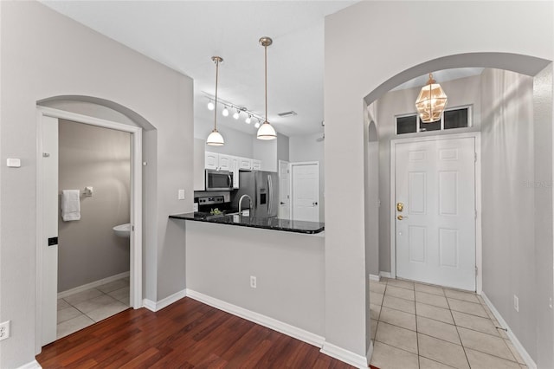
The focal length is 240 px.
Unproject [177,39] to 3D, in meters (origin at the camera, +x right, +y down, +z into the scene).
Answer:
(-0.95, -1.38, 2.31)

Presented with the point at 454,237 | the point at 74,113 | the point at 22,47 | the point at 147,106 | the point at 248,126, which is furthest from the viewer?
the point at 248,126

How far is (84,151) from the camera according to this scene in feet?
10.9

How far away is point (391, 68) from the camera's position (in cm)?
174

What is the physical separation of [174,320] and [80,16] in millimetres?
2896

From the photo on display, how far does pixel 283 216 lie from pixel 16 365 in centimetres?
515

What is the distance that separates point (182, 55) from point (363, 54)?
72.8 inches

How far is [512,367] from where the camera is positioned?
6.04 feet

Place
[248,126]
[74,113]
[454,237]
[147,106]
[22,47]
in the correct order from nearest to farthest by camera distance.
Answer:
[22,47], [74,113], [147,106], [454,237], [248,126]

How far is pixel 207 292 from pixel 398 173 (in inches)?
122

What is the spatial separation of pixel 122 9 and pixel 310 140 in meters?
4.77

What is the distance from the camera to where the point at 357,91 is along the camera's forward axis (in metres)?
1.87

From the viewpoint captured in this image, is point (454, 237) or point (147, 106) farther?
point (454, 237)

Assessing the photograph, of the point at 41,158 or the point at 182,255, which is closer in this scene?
the point at 41,158

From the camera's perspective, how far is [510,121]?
7.35 ft

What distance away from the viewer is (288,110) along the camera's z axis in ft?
14.3

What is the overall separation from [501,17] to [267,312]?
2.81 metres

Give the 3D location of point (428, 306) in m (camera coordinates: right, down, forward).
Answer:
(1.75, 1.41, 2.81)

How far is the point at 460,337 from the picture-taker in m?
2.22

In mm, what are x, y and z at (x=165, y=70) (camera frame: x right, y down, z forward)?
(-1293, -1323, 2814)

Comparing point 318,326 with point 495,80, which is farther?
point 495,80

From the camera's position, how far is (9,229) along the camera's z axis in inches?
67.4

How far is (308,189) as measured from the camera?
246 inches
